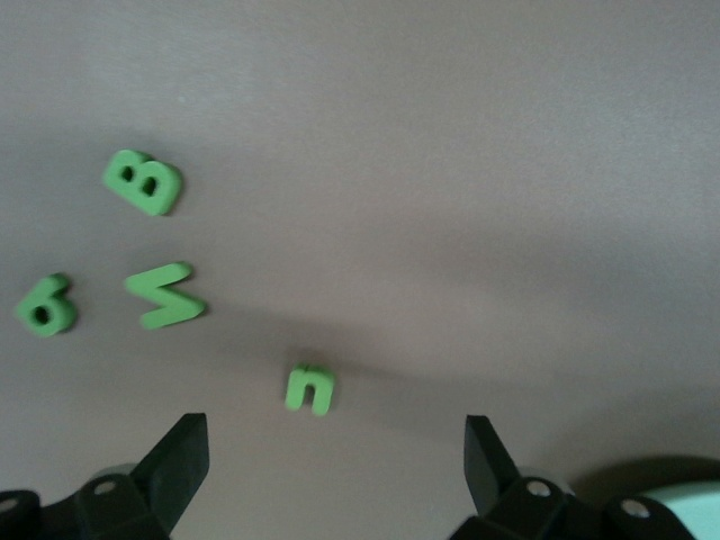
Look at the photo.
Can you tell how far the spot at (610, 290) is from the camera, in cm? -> Roughly 21.5cm.
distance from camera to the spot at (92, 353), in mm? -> Roughly 242mm.
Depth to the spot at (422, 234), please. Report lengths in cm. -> Roughly 21.4cm.
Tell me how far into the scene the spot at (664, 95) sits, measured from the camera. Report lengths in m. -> Roughly 0.191m.
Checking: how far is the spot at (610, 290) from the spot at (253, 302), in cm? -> Roughly 18.0cm.
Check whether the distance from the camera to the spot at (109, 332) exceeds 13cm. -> Yes.
